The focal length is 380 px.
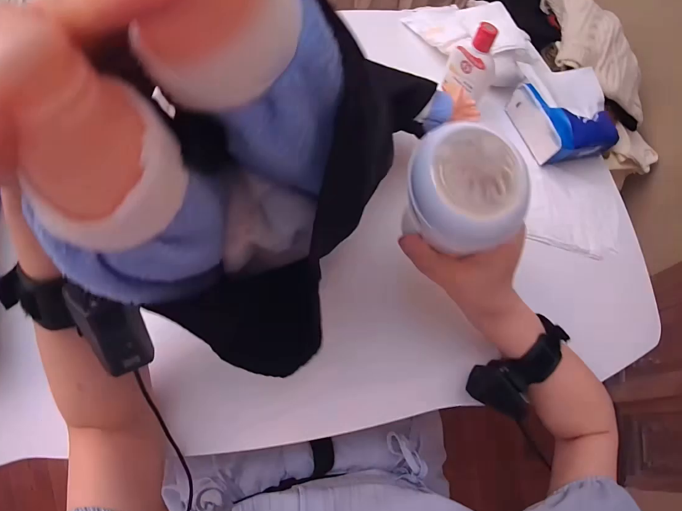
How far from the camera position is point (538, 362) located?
0.291m

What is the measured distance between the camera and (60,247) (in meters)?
0.095

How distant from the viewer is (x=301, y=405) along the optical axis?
0.299 metres

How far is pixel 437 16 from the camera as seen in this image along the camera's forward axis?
48.6 cm

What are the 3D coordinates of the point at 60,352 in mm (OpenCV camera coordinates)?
(-164, 59, 172)

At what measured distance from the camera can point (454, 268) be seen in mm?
254

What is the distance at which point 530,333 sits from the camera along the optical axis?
0.286m

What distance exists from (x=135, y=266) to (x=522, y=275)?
0.404 metres

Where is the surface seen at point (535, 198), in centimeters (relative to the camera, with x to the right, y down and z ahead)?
(24.6, -7.0, 42.2)

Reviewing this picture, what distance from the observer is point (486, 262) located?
0.255m

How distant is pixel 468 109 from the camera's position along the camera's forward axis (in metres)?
0.360

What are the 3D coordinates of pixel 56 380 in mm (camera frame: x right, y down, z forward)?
(-184, 84, 187)

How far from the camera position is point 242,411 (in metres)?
0.295

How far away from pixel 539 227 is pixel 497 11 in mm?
327
